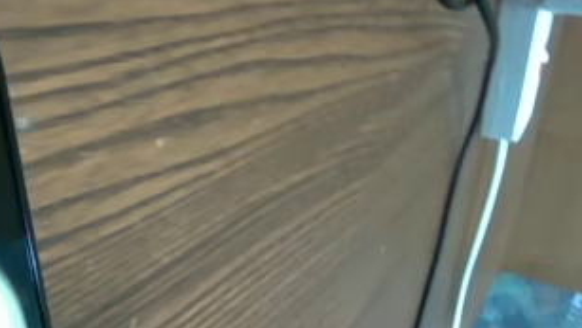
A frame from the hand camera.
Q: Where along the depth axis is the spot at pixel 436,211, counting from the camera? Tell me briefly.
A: Approximately 397 mm.
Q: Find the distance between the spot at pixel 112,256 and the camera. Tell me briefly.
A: About 123 mm.
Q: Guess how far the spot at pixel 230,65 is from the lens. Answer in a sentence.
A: I'd say 148 mm.
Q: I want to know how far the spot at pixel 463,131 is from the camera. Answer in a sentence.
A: Its depth is about 415 mm.
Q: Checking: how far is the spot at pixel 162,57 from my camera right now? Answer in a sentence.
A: I'd say 125 mm.
